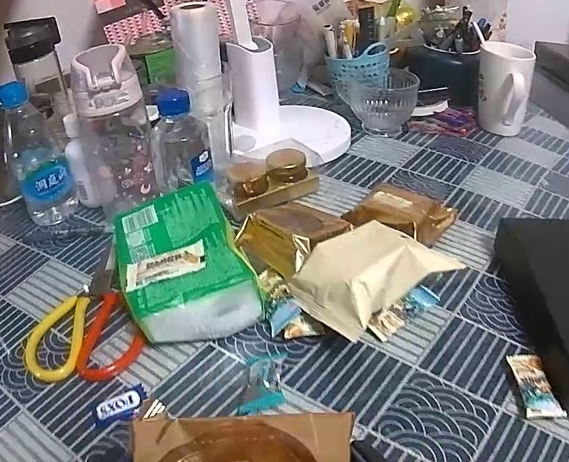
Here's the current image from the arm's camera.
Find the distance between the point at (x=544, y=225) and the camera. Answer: 462 mm
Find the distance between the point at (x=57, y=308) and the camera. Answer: 441 mm
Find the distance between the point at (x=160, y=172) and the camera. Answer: 505 mm
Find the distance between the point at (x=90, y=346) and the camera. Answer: 405 mm
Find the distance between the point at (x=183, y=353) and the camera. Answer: 403 mm
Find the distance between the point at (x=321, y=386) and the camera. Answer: 372 mm
